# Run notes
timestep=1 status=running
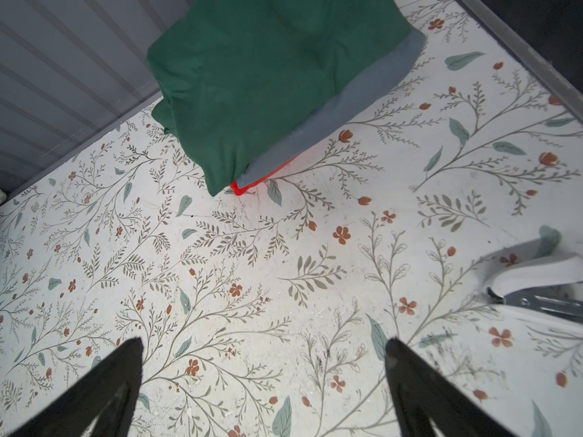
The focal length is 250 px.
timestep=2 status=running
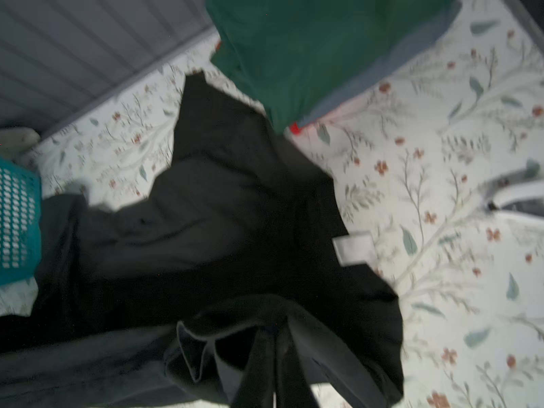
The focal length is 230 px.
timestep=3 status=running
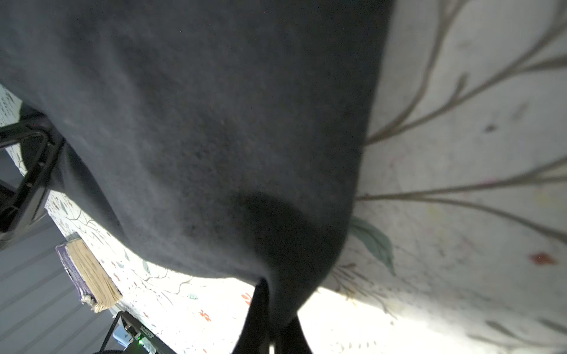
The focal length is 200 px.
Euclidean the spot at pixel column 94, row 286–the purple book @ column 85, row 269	3.2cm
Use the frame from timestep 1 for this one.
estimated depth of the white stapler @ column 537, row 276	18.9cm
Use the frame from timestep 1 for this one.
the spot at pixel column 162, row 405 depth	25.7cm
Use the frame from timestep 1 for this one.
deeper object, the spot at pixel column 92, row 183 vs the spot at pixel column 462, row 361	the spot at pixel column 92, row 183
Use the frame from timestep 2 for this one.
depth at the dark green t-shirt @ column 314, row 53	24.7cm
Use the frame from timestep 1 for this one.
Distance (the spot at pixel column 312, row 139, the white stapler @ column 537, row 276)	19.8cm
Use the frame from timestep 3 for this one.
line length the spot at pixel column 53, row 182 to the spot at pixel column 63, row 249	36.3cm
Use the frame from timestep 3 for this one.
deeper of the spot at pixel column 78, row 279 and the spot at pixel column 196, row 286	the spot at pixel column 78, row 279
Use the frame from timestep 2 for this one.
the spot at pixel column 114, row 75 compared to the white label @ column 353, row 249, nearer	the white label @ column 353, row 249
